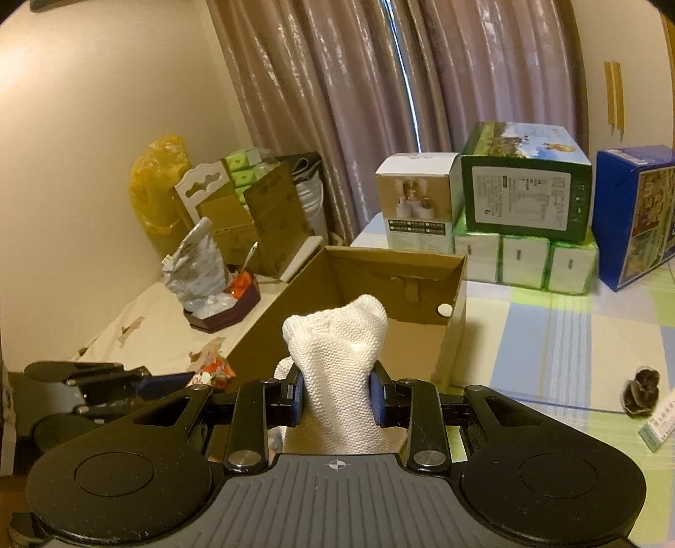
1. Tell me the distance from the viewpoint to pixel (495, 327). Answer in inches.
16.9 in
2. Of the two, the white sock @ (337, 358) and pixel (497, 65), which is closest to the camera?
the white sock @ (337, 358)
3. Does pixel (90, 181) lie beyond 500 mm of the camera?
yep
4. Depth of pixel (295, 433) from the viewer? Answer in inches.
4.6 in
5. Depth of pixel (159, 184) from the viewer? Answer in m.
1.236 m
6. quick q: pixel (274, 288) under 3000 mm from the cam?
yep
